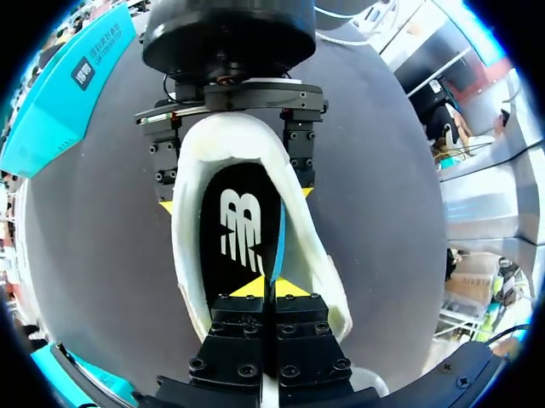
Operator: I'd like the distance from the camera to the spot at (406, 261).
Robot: 20.9 centimetres.
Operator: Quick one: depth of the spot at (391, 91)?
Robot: 25.5 centimetres.
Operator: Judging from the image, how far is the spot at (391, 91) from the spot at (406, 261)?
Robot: 33.5 centimetres.
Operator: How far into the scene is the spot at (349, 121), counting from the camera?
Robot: 21.8 centimetres.
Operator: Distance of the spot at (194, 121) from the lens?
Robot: 18.5 centimetres.
